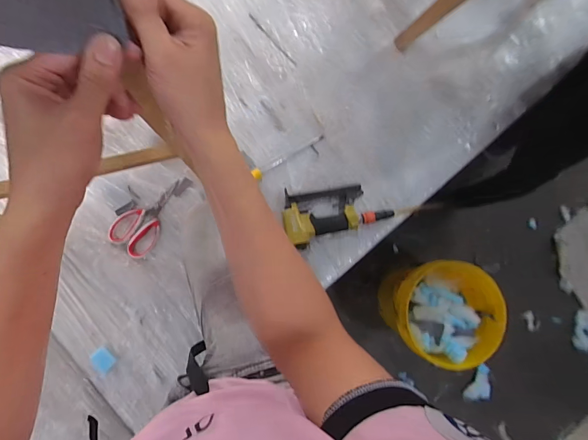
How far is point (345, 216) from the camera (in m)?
0.783
